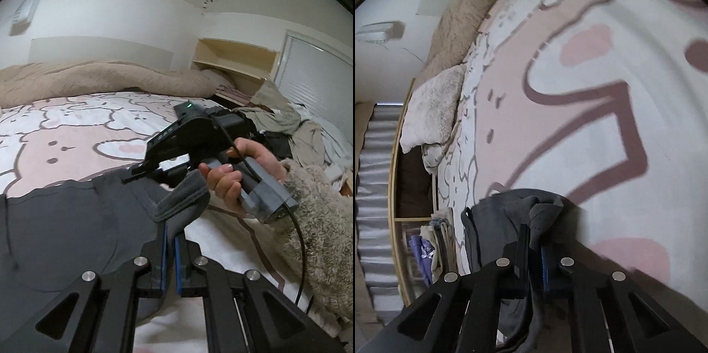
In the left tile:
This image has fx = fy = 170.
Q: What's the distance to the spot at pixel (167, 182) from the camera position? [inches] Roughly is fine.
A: 10 in
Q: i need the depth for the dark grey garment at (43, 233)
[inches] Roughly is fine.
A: 6 in
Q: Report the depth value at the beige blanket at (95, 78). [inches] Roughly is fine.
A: 28 in
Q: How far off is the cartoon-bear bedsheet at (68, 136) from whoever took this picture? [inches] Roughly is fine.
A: 14 in
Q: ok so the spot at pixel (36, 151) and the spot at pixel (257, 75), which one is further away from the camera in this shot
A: the spot at pixel (257, 75)
